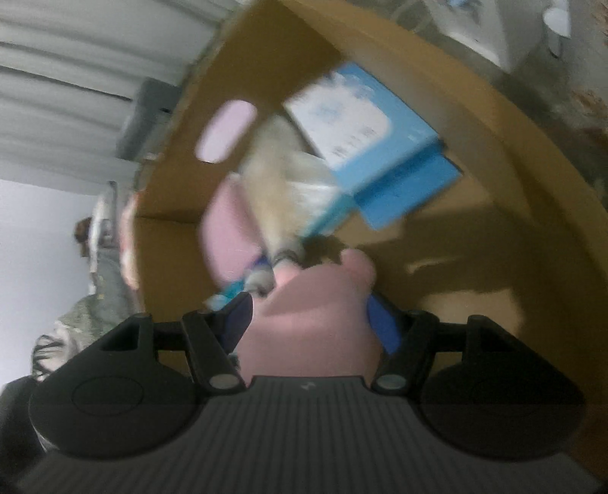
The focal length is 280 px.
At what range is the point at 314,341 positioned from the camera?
0.121 m

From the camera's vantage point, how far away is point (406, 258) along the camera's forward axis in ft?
0.618

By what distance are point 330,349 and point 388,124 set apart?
138 mm

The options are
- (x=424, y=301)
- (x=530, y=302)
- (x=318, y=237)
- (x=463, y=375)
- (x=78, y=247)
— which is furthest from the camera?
(x=78, y=247)

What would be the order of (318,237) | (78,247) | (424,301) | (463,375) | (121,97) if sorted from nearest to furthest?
(463,375) → (424,301) → (318,237) → (121,97) → (78,247)

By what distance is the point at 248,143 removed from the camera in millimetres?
251

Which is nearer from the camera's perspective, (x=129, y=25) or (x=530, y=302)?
(x=530, y=302)

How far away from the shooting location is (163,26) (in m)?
1.407

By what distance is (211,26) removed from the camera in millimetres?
1579

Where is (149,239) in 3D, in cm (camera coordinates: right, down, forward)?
(-17.3, 0.1, 27.6)

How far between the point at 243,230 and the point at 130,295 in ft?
1.527

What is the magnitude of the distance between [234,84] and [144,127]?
1723 millimetres

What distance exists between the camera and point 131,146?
1.625 m

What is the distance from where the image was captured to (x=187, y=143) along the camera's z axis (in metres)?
0.223

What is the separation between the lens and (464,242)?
0.532ft

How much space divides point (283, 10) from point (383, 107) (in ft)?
0.335

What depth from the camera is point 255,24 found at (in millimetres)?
157

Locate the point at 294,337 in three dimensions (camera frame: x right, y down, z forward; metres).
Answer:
(-0.007, 0.045, 0.123)

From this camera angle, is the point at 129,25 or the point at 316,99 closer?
the point at 316,99

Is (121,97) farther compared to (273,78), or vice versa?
(121,97)

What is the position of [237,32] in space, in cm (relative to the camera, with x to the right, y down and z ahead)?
(-5.1, -14.5, 15.8)

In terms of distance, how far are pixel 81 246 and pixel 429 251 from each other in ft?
10.990

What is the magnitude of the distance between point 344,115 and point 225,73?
97 millimetres
